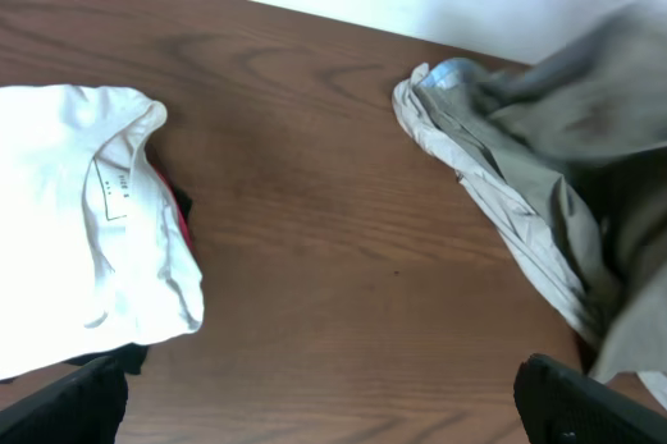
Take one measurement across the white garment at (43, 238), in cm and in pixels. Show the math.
Physical span ≈ 20.1 cm
Opposite edges: (11, 87), (68, 357)
Span in pixels = √((68 − 11)² + (357 − 87)²) = 276 px
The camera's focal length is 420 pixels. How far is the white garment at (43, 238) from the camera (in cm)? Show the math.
Depth = focal length × physical span ÷ span in pixels = 420 × 20.1 ÷ 276 = 30.6 cm
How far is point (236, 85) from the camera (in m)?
0.522
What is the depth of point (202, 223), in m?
0.456
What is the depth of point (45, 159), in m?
0.282
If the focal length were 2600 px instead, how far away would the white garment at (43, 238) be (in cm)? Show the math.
Depth = focal length × physical span ÷ span in pixels = 2600 × 20.1 ÷ 276 = 189.3 cm
